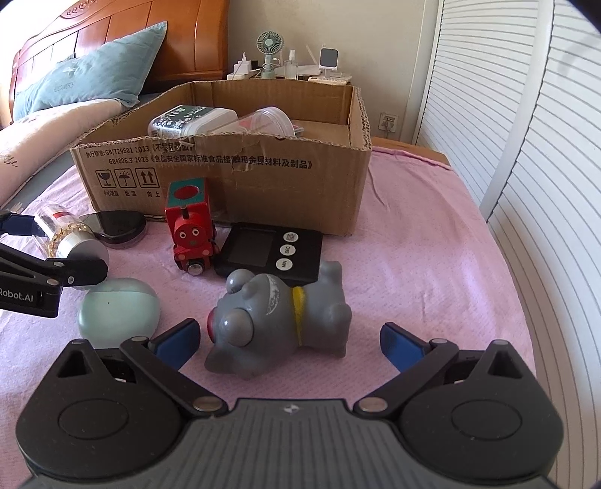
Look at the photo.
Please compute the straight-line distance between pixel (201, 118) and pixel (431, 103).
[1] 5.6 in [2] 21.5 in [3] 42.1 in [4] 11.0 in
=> [3] 42.1 in
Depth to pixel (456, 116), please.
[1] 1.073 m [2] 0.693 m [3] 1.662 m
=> [2] 0.693 m
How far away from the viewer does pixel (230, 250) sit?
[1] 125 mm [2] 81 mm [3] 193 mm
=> [3] 193 mm
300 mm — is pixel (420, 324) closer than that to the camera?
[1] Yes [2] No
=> [1] Yes
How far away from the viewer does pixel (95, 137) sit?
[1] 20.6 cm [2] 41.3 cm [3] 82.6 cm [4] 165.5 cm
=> [1] 20.6 cm
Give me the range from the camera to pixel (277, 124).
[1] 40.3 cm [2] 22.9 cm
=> [2] 22.9 cm
